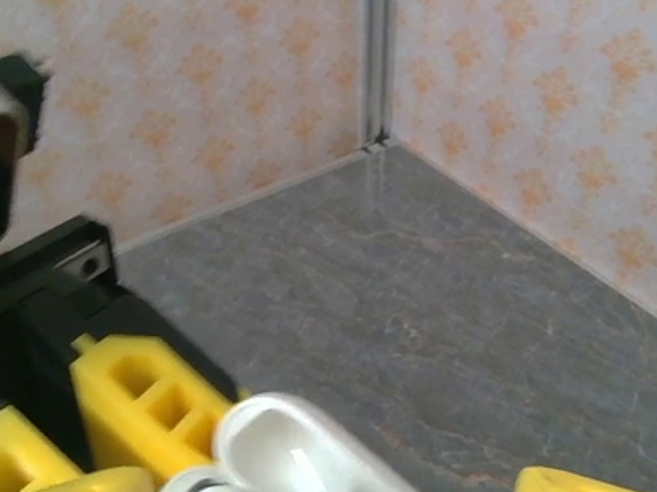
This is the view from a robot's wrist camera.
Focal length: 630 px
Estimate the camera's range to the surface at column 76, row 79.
approximately 0.696 meters
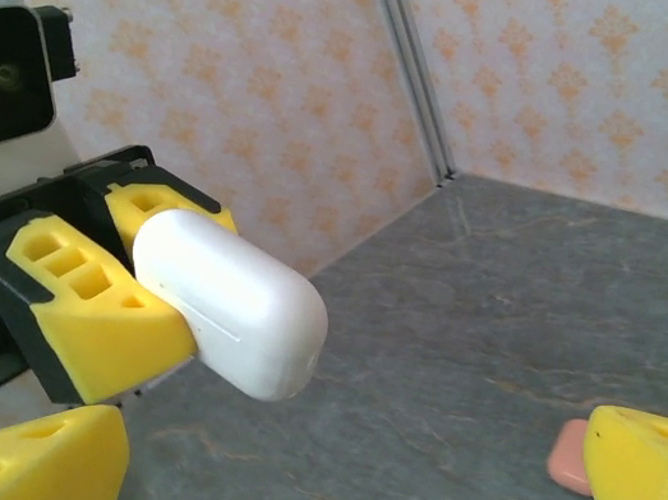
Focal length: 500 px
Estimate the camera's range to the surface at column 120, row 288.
approximately 0.138 meters
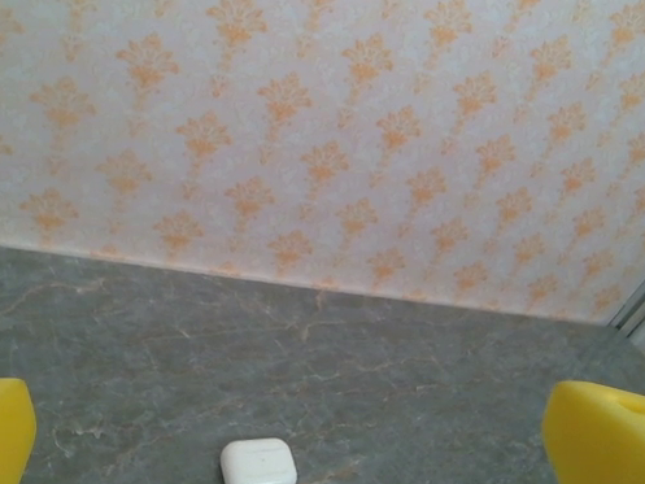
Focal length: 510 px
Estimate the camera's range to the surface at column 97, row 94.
approximately 0.479 meters
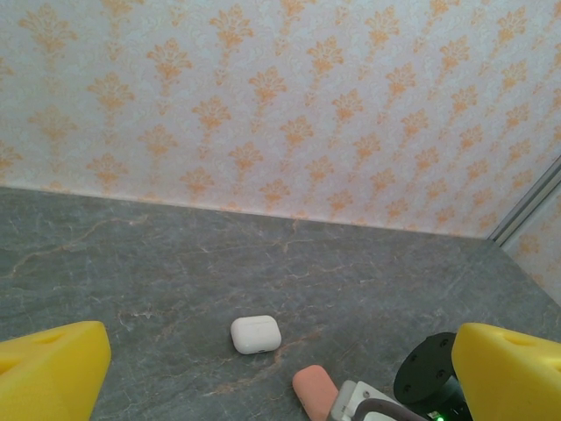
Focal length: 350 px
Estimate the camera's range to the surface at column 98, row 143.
approximately 0.516 meters
